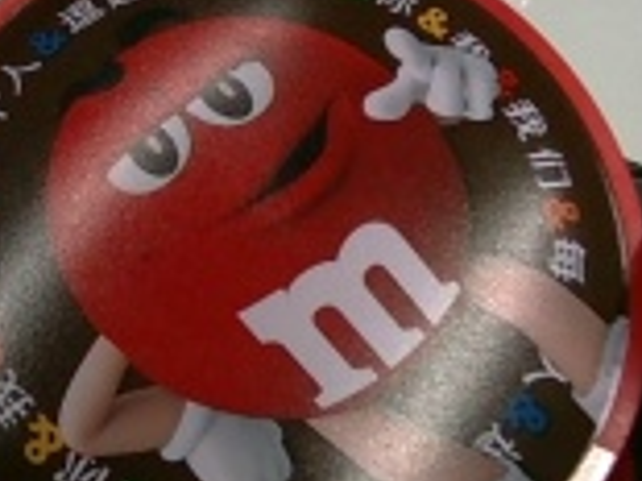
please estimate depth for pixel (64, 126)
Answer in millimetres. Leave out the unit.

77

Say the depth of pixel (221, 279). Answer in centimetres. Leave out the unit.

7.5

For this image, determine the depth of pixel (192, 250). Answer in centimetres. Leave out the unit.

7.6

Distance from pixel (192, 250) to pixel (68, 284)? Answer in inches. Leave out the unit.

0.4

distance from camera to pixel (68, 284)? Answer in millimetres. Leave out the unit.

73

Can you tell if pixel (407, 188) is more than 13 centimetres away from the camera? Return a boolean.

False

